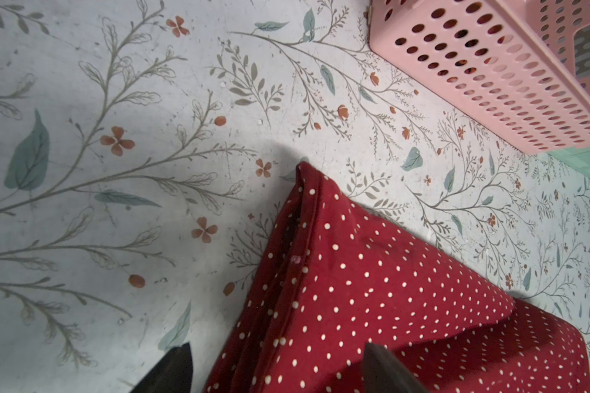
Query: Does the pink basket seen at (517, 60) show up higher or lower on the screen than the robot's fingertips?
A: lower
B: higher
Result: B: higher
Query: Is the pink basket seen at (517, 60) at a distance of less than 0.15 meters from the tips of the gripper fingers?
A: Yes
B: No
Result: B: No
